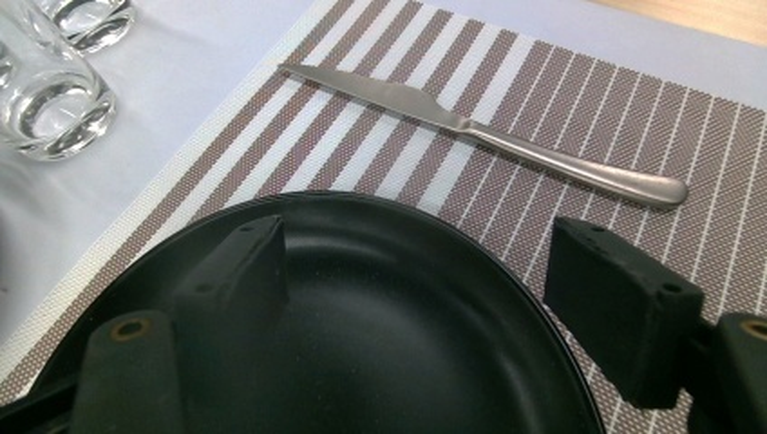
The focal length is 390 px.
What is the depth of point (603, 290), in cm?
7.8
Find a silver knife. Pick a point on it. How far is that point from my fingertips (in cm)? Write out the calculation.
Where the fingertips would meet: at (413, 239), depth ≈ 11.2 cm
Silver knife: at (469, 127), depth ≈ 21.4 cm
Forward = object depth − fingertip depth = 21.4 − 11.2 = 10.2 cm
Right of the fingertips ≈ 3.8 cm
Down from the fingertips ≈ -5.5 cm
Straight-line distance = √(forward² + right² + down²) = √(10.2² + 3.8² + (-5.5)²) = 12.2 cm
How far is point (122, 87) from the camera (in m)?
0.256
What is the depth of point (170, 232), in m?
0.206
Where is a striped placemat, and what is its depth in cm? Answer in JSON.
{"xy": [543, 82], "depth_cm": 22.8}
